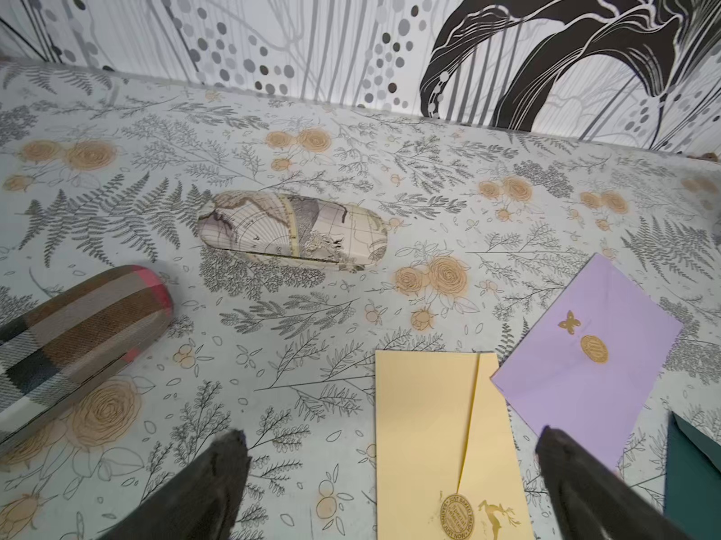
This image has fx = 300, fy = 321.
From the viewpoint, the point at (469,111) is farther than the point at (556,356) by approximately 7.3 inches.
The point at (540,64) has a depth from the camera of 15.8 inches.
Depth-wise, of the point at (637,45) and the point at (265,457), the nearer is the point at (265,457).
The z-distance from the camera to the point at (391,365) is 9.7 inches.
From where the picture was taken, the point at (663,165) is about 17.7 inches away.
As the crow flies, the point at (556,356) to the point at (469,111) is 14.0 inches.
